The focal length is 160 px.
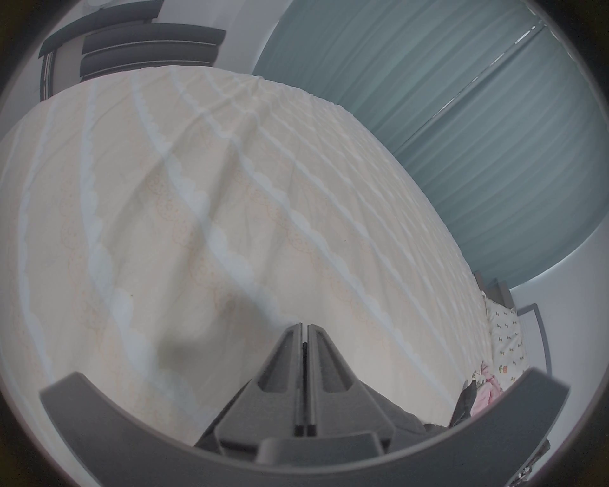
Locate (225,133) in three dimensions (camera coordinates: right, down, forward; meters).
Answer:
(-0.092, -0.129, 0.160)

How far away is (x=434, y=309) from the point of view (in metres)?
0.235

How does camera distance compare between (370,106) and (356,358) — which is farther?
(370,106)

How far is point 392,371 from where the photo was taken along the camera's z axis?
0.130 meters

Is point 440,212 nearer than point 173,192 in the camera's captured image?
No

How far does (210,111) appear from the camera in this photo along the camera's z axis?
17.0 cm

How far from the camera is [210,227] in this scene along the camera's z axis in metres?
0.106

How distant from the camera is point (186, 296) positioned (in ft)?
0.262

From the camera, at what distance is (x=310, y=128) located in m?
0.310

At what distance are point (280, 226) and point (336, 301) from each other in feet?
0.264

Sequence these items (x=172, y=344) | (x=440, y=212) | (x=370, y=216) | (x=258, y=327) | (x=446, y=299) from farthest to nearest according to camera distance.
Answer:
(x=440, y=212) → (x=446, y=299) → (x=370, y=216) → (x=258, y=327) → (x=172, y=344)

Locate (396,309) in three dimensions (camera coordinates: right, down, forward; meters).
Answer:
(0.113, 0.081, 0.175)

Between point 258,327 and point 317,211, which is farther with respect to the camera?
point 317,211

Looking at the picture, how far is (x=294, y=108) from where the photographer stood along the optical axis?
334mm

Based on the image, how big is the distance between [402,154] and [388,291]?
4.152 feet

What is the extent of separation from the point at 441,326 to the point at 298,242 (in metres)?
0.313

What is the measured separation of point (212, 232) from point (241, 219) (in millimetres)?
25

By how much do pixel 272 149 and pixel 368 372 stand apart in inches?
10.54

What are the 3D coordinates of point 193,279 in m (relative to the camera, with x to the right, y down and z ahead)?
(-0.066, 0.021, 0.086)

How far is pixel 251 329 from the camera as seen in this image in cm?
9.1

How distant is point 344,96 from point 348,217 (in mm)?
1425

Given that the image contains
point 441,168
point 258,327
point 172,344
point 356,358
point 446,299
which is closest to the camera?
point 172,344

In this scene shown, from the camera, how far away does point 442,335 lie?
219 mm
